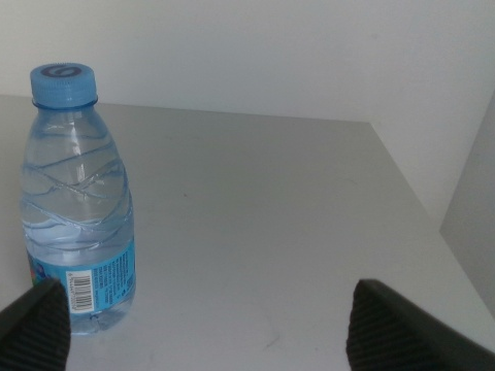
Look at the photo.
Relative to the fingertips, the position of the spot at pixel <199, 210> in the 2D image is higher.
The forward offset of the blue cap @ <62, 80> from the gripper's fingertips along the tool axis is 12 cm.
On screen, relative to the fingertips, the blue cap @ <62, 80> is higher.
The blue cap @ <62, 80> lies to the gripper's left.
